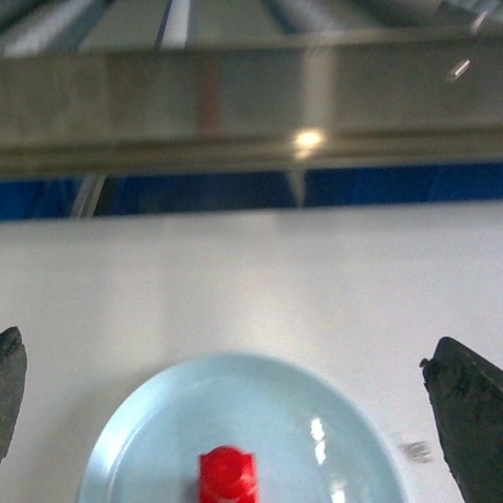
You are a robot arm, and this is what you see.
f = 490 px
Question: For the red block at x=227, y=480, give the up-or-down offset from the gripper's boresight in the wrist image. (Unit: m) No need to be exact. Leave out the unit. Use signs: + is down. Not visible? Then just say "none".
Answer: +0.17

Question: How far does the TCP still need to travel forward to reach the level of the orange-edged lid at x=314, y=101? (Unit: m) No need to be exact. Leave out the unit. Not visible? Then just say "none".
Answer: none

